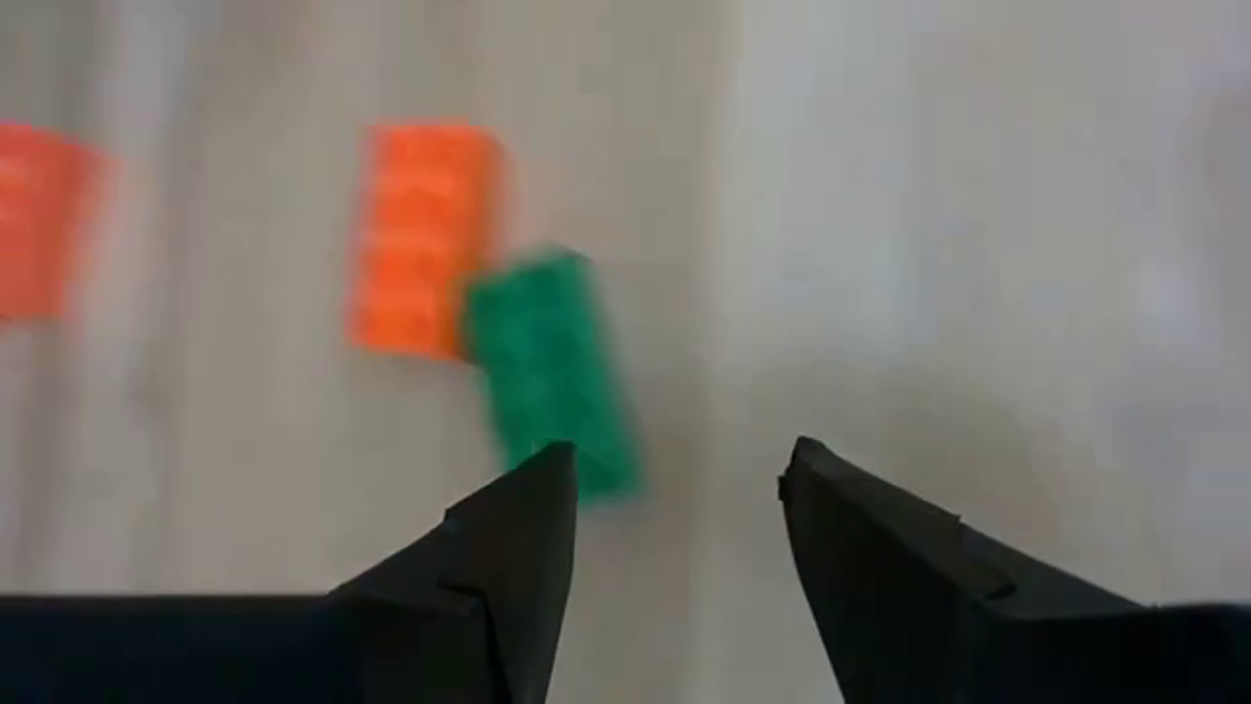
Is the orange block located at <436, 159> too wide for the fingers, given they open to 50 mm? Return a boolean. -> False
Direction in the image for moving the green block located at <536, 343> to the orange block located at <436, 159>? Answer up or down. -> up
Please say which way the orange block located at <436, 159> must be moved horizontally for it to be centred in this photo. -> right
